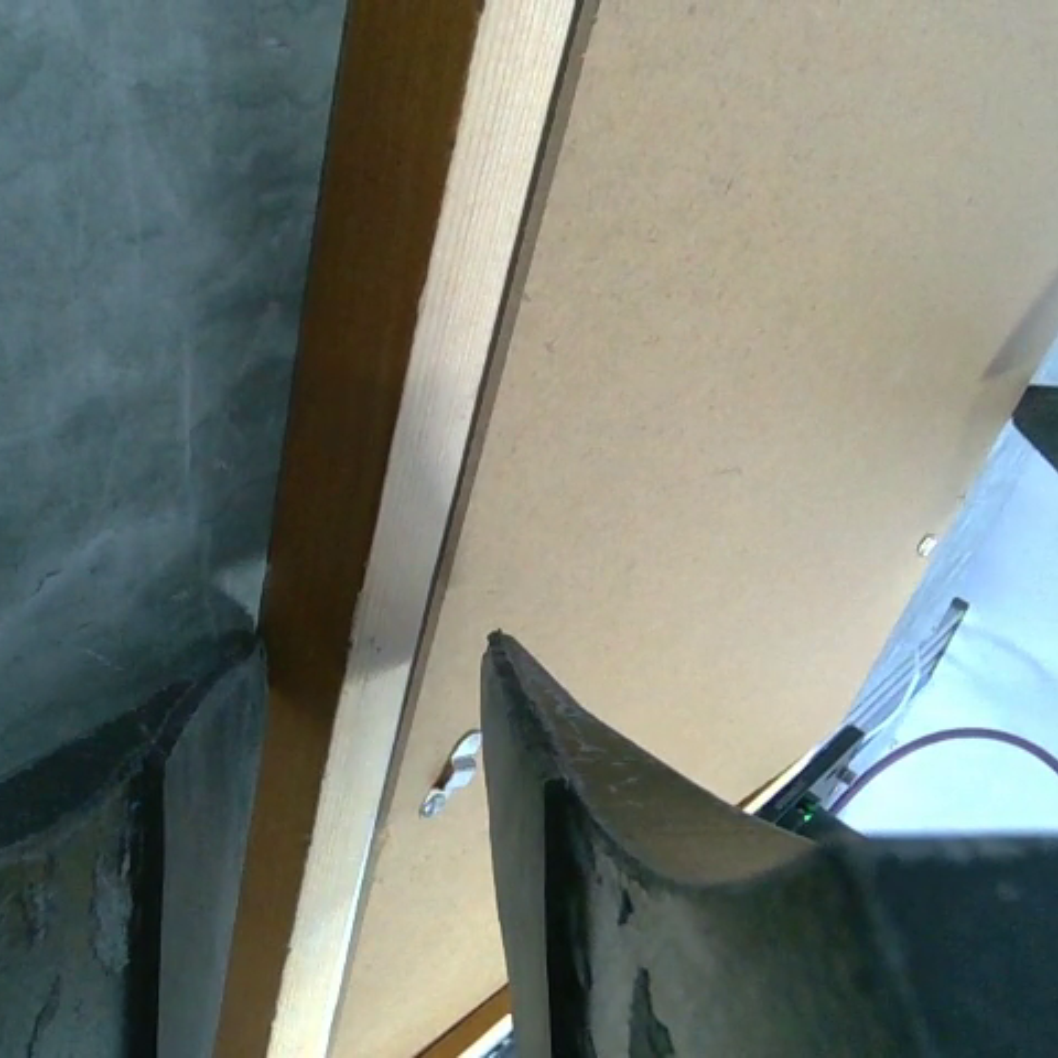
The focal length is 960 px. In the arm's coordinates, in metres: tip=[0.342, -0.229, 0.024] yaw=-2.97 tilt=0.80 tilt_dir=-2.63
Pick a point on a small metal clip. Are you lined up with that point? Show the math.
Small metal clip: at (457, 772)
Spot straight below the gripper: (368, 646)
Gap right in the picture ≈ 0.026 m
Gap up in the picture ≈ -0.055 m
Picture right, in the arm's axes = (cos(yaw), sin(yaw)) = (cos(-2.97), sin(-2.97)) = (-0.985, -0.171)
Picture up, in the arm's axes = (-sin(yaw), cos(yaw)) = (0.171, -0.985)
Move = gap right × picture right + gap up × picture up = 0.026 × (-0.985, -0.171) + (-0.055) × (0.171, -0.985) = (-0.035, 0.050) m
Target = tip + move = (0.342, -0.229) + (-0.035, 0.050) = (0.307, -0.179) m
Distance to move = √((-0.035)² + 0.050²) = 0.061 m
Lined up (within 0.02 m)? 0.061 ≥ 0.02, so no
